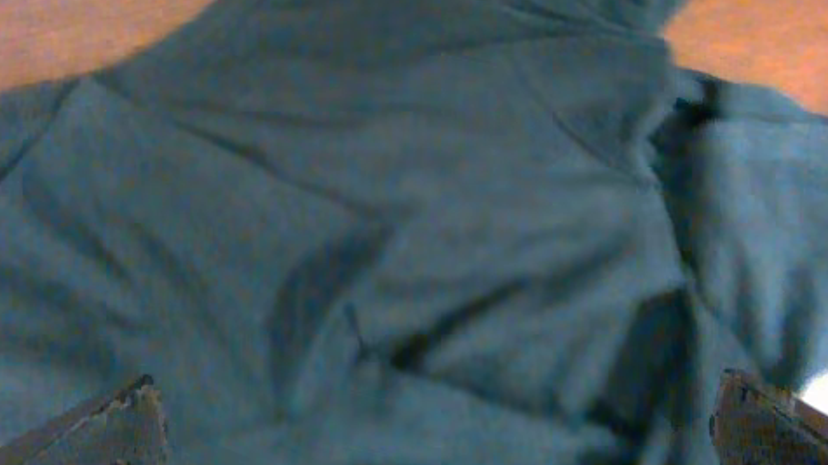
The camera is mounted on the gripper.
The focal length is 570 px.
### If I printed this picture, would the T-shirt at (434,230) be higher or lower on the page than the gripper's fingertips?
Higher

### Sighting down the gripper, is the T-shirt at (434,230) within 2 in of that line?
No

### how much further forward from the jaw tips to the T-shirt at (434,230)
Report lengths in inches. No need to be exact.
9 in

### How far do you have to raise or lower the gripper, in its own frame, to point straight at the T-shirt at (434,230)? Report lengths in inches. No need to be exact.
3 in down

